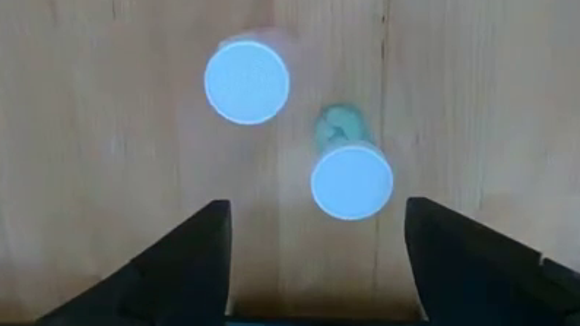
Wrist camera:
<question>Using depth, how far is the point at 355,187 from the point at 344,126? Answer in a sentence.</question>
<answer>Measured point to point, the point at 355,187 and the point at 344,126 are 54 millimetres apart.</answer>
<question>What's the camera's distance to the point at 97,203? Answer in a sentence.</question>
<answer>The point at 97,203 sits 229 millimetres from the camera.</answer>
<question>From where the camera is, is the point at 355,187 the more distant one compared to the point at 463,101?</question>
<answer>No.</answer>
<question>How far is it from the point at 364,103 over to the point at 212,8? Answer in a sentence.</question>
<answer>The vector from the point at 364,103 to the point at 212,8 has a length of 77 millimetres.</answer>
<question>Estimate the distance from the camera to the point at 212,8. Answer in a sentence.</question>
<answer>In this image, the depth of the point at 212,8 is roughly 195 millimetres.</answer>
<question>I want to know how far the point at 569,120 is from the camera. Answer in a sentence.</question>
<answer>From the lens, the point at 569,120 is about 206 millimetres away.</answer>
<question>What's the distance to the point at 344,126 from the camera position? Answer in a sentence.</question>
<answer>In camera coordinates, the point at 344,126 has a depth of 199 millimetres.</answer>
